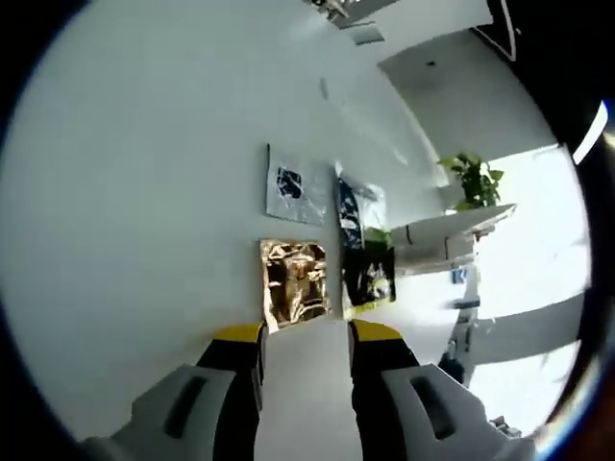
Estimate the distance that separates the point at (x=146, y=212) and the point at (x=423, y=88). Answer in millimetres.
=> 3227 millimetres
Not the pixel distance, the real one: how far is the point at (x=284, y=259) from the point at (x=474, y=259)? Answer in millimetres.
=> 254 millimetres
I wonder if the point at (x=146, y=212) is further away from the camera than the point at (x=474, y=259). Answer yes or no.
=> no
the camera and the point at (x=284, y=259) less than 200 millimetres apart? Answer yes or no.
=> yes
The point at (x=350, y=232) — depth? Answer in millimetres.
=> 197 millimetres
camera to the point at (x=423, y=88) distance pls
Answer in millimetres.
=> 2019 millimetres
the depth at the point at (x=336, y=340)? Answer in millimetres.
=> 165 millimetres
